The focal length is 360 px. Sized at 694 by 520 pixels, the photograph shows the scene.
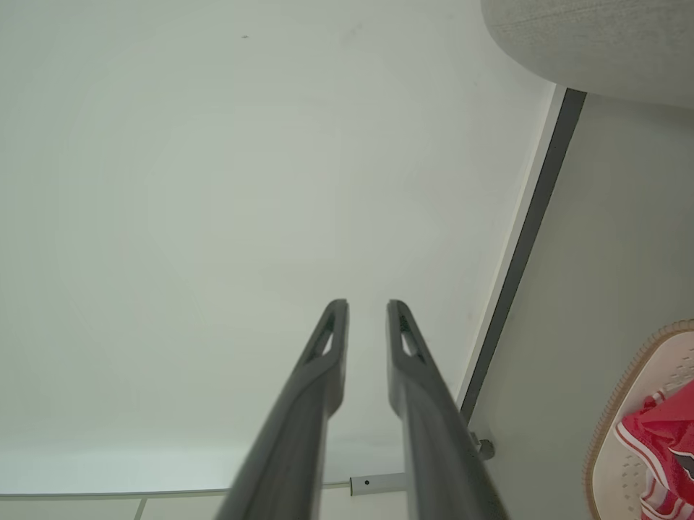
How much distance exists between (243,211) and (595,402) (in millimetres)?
734

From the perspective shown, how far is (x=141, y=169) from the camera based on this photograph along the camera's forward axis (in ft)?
2.135

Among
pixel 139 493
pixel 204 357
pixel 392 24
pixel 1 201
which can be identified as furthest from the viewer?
pixel 139 493

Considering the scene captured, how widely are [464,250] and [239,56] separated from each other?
1.813 ft

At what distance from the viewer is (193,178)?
666 millimetres

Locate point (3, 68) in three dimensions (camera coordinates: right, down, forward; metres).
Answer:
(-0.531, -0.296, 0.563)

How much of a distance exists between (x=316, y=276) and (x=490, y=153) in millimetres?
431

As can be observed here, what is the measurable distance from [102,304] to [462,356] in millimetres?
866

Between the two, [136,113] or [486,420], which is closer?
[136,113]

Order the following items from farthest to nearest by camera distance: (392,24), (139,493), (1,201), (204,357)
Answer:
(139,493) > (204,357) > (1,201) > (392,24)

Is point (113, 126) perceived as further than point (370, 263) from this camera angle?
No

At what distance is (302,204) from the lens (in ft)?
2.295

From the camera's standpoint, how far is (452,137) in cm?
65.5

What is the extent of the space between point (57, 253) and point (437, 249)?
0.767 m

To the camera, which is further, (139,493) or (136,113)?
(139,493)

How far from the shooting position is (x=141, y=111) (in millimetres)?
608

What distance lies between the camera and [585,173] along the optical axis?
62.6 centimetres

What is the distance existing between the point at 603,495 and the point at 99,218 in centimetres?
92.0

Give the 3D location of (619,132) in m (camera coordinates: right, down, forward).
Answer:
(0.448, -0.212, 0.552)

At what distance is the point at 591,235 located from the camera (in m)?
0.602

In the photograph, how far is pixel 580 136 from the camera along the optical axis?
0.641 metres

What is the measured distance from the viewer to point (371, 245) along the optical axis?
2.457 feet

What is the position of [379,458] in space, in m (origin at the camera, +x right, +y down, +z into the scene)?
(0.107, 0.663, 1.123)
